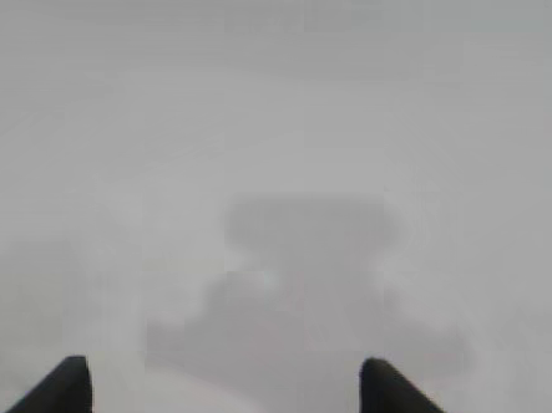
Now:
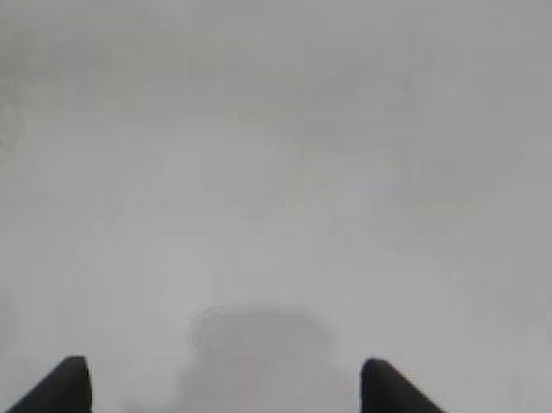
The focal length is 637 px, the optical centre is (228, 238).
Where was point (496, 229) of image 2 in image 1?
out of view
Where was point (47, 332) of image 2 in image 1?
out of view
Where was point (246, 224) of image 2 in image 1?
out of view
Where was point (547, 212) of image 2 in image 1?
out of view
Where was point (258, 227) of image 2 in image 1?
out of view
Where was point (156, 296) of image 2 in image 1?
out of view
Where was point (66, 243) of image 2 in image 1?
out of view
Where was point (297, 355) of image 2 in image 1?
out of view
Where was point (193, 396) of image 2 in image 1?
out of view
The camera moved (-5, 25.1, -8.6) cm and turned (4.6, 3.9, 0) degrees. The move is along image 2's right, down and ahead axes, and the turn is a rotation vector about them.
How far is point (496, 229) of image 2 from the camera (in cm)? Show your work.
Match in image 1: out of view, so can't triangulate
Depth by eye ~ 42.2 cm
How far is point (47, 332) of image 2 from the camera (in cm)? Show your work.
Match in image 1: out of view, so can't triangulate
Depth by eye ~ 41.4 cm
